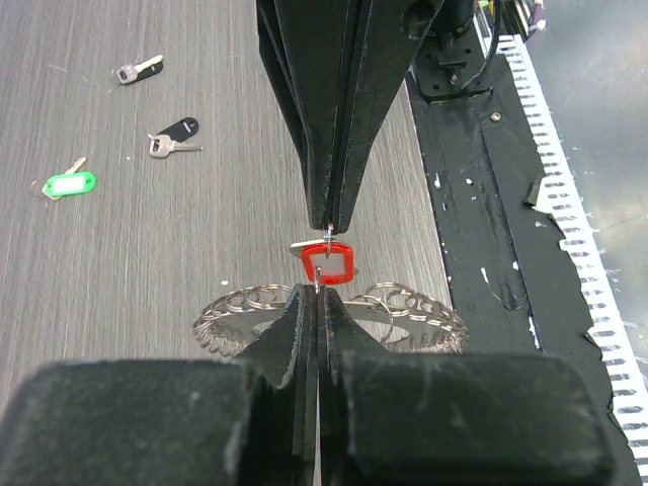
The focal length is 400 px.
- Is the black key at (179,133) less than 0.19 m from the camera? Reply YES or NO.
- NO
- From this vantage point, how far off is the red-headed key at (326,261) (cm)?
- Close to 16.3 cm.
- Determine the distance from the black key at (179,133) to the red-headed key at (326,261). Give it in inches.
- I get 12.0 in.
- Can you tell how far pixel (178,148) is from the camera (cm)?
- It's about 39.6 cm away.
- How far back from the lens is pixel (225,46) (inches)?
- About 17.3 in.
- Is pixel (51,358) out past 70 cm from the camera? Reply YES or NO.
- NO
